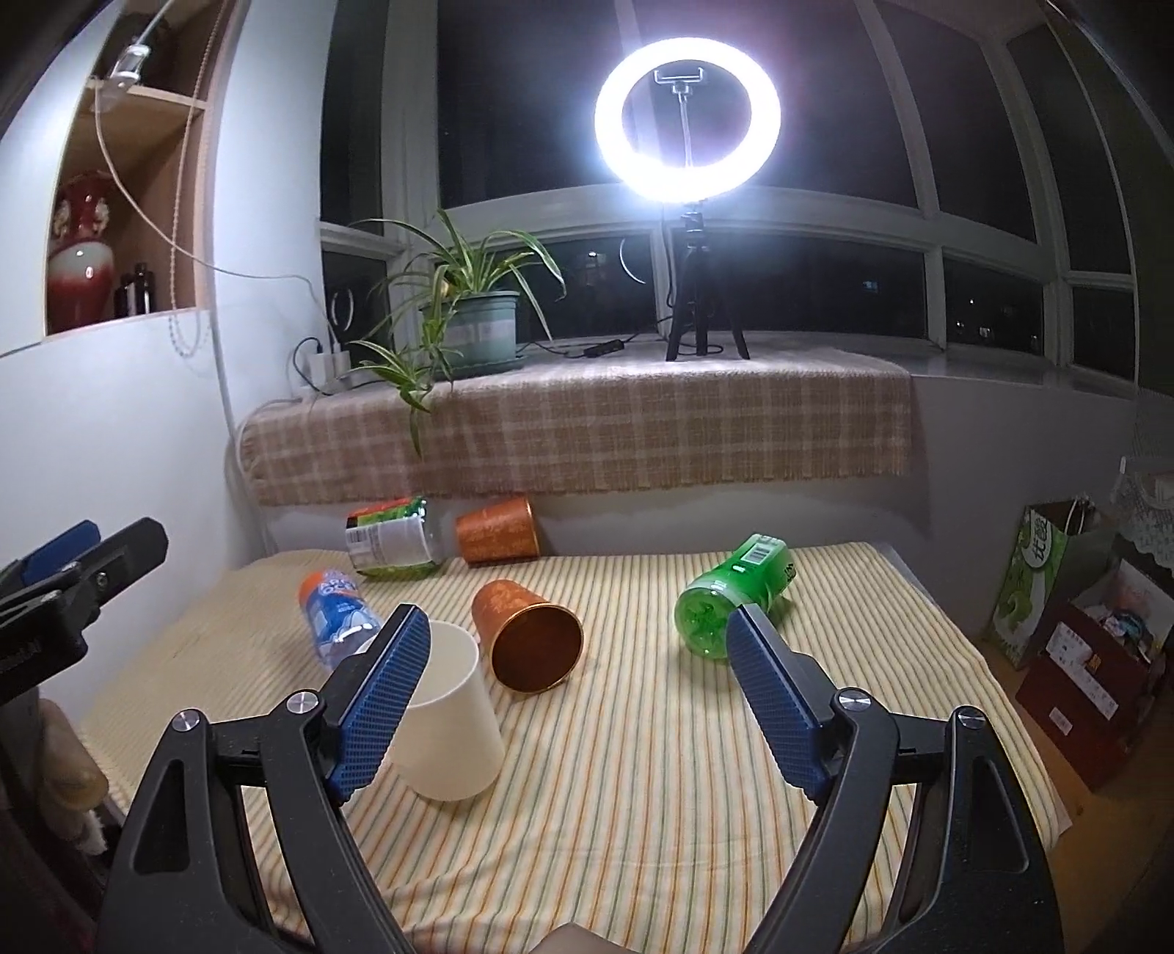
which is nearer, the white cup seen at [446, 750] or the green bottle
white cup

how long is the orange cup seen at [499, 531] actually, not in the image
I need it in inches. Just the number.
3.3

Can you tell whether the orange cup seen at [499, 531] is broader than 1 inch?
yes

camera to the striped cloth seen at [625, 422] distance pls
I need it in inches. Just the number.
18.7

